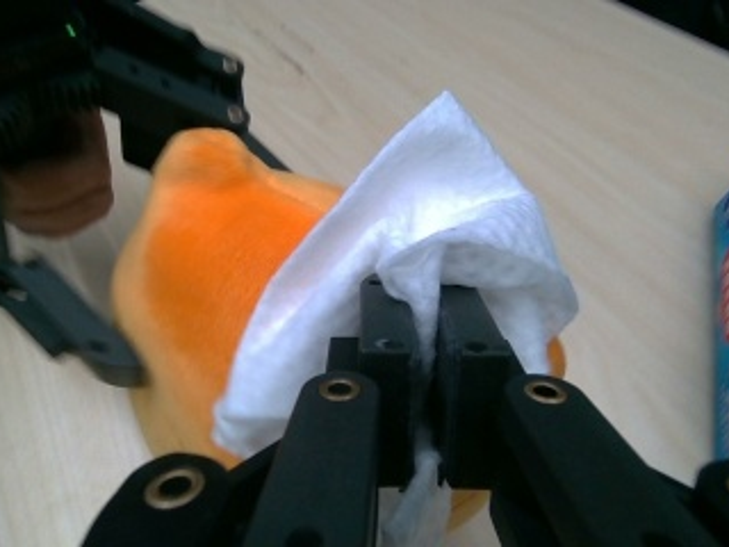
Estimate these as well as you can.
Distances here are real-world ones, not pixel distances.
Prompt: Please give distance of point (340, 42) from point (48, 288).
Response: ~14.5 inches

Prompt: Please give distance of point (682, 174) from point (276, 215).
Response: ~12.2 inches

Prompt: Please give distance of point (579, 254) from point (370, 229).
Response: ~8.7 inches

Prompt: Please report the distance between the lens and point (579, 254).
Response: ~11.1 inches

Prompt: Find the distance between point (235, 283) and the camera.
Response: ~4.6 inches

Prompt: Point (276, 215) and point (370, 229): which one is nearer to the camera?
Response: Point (370, 229)

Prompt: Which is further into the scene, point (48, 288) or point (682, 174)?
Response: Point (682, 174)

